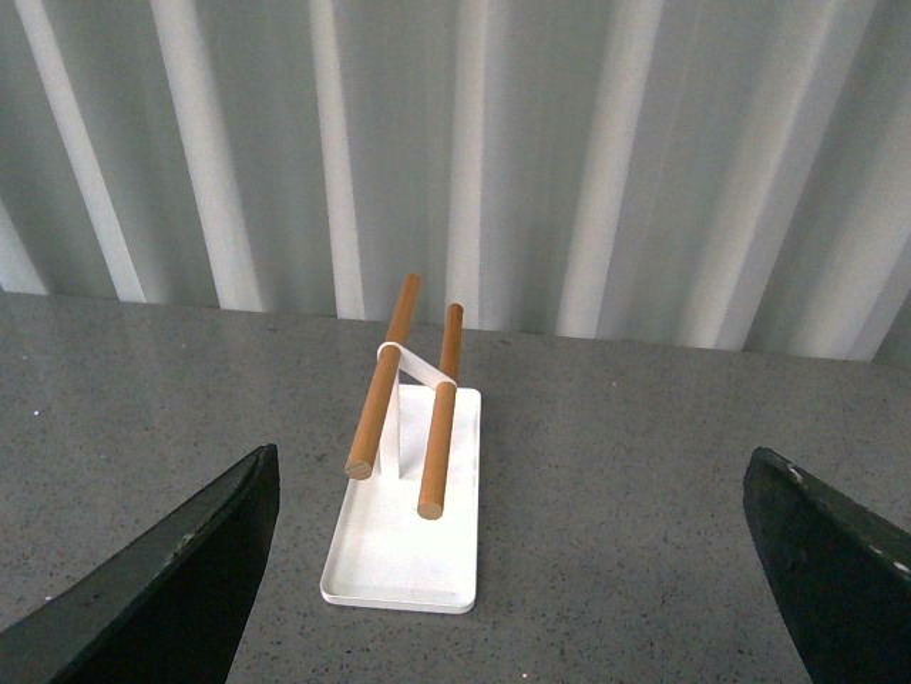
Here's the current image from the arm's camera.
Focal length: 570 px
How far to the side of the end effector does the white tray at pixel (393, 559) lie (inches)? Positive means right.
-2.1
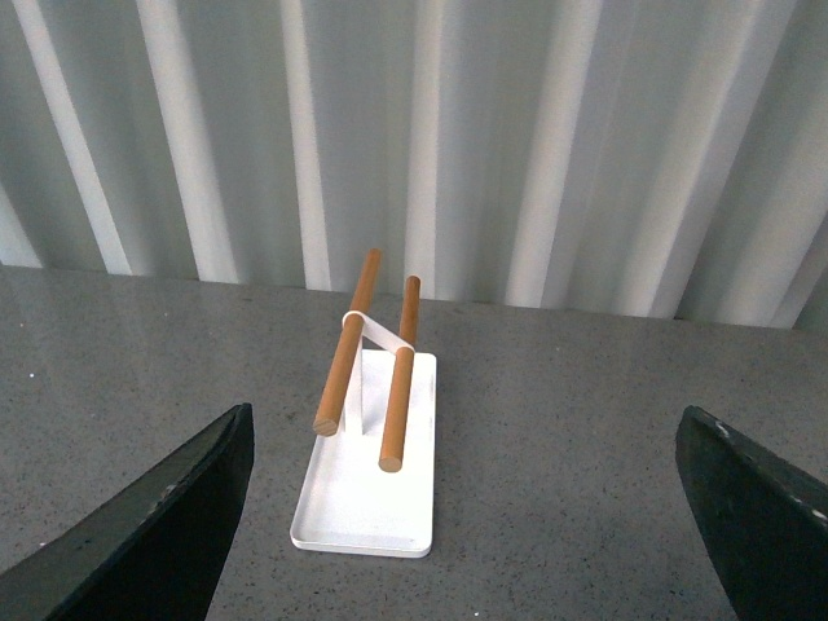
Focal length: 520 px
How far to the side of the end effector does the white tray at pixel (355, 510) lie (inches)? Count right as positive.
-2.2
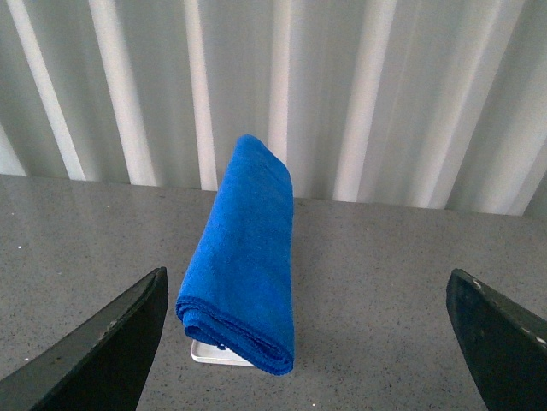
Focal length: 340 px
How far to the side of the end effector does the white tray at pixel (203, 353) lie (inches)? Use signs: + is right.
-3.5
